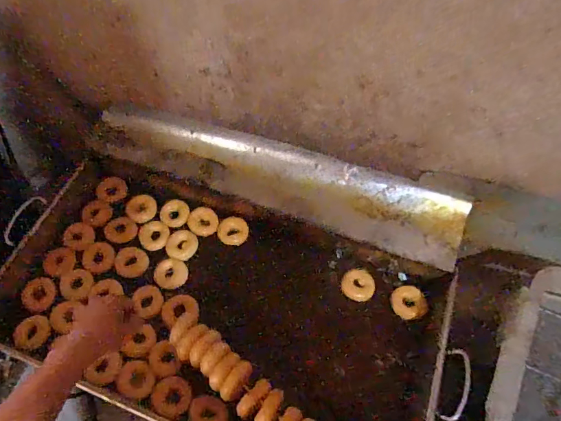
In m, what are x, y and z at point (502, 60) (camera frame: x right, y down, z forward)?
(0.306, -0.206, 0.631)

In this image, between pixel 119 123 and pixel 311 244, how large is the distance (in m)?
0.50

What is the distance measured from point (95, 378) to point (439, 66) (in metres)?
0.78

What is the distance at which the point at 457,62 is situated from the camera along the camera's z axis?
2.065 feet

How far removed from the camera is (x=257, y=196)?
2.995ft

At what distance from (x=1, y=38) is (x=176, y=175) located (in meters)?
0.43

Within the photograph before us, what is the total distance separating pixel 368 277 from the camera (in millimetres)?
875

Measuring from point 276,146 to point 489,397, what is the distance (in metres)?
0.61

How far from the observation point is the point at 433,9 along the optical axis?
58.9 cm

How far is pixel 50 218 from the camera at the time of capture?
0.83m

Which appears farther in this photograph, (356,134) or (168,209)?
(168,209)

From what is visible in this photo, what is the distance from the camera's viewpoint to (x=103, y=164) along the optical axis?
0.89 metres

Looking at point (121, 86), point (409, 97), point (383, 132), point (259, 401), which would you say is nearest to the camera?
point (259, 401)

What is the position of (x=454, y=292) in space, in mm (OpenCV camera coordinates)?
(329, 160, 805)

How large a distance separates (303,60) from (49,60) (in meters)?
0.52

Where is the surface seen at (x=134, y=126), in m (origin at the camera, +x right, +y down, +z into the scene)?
(-0.327, -0.187, 0.890)

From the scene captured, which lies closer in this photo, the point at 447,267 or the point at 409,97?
the point at 409,97

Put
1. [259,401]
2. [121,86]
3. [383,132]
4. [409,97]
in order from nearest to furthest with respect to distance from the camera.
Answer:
1. [259,401]
2. [409,97]
3. [383,132]
4. [121,86]

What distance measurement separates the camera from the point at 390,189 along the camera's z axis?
866 mm

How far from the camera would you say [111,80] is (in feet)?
2.79

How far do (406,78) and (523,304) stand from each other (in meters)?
0.46

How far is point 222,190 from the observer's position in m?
0.92

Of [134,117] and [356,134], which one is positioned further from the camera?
[134,117]
